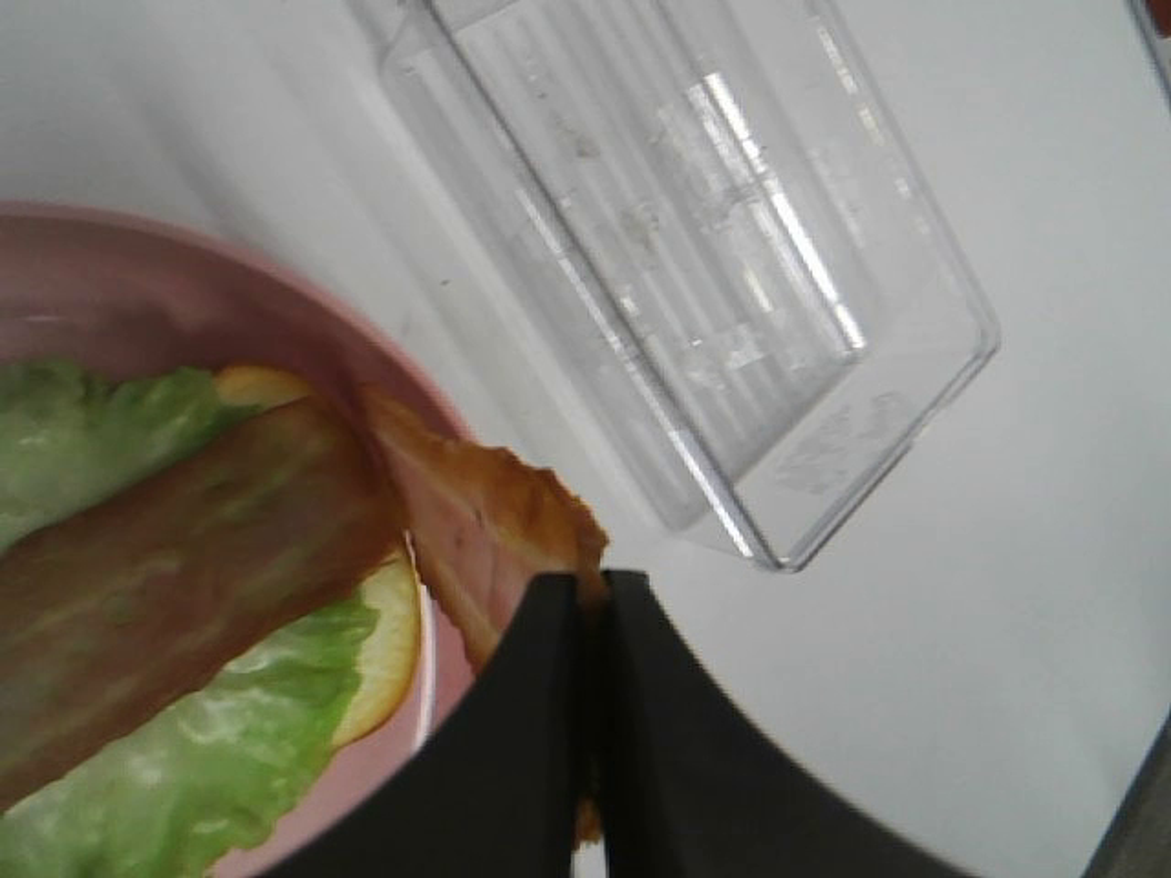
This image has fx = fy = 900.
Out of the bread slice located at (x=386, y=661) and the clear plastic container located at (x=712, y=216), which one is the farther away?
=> The clear plastic container
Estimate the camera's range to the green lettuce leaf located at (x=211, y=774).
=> 7.6in
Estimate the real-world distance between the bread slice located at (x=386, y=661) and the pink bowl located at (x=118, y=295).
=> 4.1in
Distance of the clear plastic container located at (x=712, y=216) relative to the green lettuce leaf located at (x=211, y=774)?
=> 8.9in
